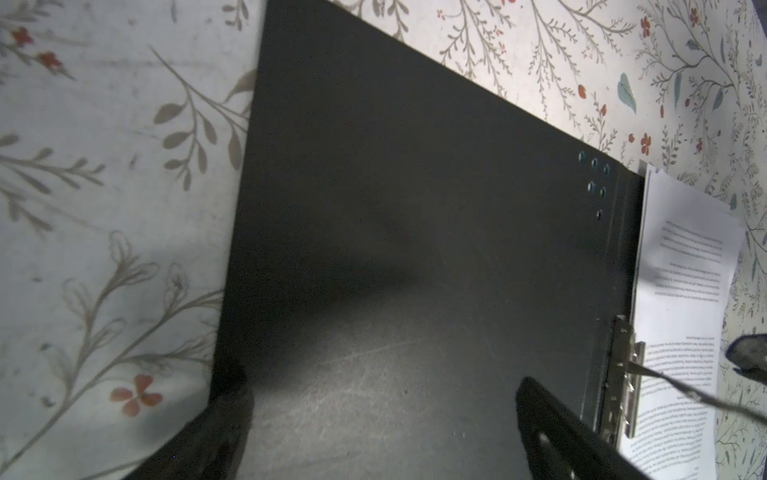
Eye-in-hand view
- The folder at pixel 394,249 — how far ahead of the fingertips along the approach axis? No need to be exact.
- Around 0.04 metres to go.
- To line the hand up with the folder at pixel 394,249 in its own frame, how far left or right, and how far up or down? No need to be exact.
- Shift 0.01 metres right and 0.03 metres up.
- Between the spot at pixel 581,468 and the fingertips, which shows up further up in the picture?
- The fingertips are further up in the picture.
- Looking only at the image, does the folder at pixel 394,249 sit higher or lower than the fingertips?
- The folder at pixel 394,249 is higher in the image.
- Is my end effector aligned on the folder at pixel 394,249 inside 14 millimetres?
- No.
